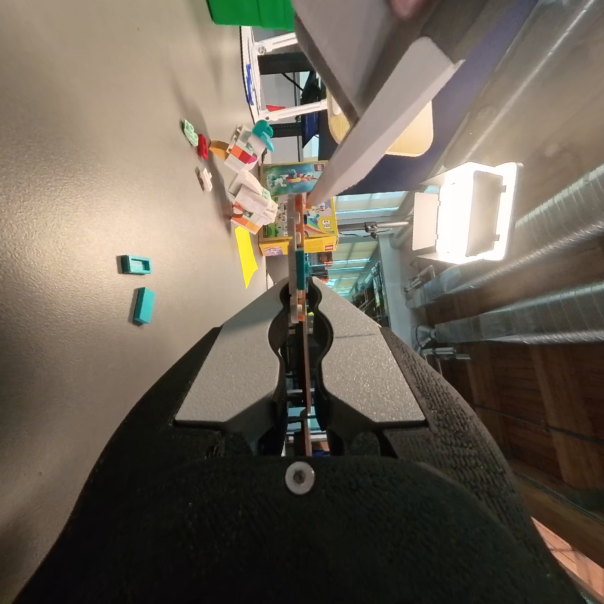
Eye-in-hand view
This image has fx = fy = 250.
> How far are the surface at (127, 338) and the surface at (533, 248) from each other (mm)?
I'd say 3013 millimeters.
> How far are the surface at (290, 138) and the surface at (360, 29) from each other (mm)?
I'd say 4081 millimeters.
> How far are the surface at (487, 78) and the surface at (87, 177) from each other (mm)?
I'd say 2141 millimeters.
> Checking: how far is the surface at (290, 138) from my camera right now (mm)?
3518 millimeters, roughly.
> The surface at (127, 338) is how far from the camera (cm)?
About 11.1 centimeters from the camera.
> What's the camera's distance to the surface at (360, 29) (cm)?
Roughly 7.9 centimeters from the viewpoint.
